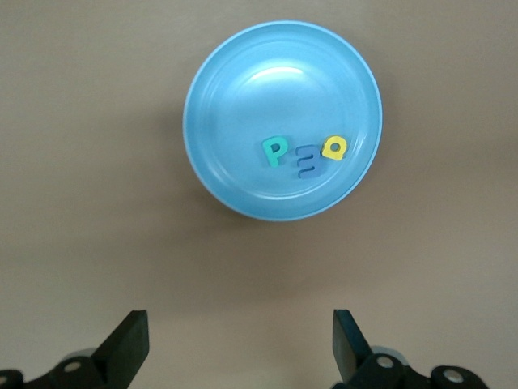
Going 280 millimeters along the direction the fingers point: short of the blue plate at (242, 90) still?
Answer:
no
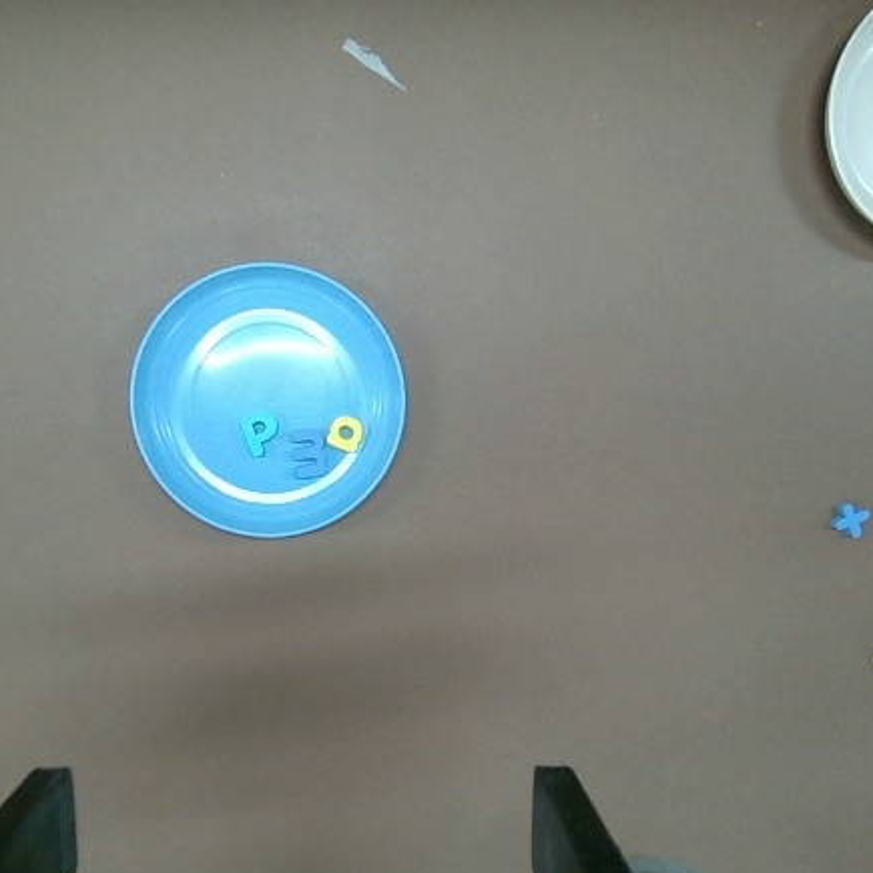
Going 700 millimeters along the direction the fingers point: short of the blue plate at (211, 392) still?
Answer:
no
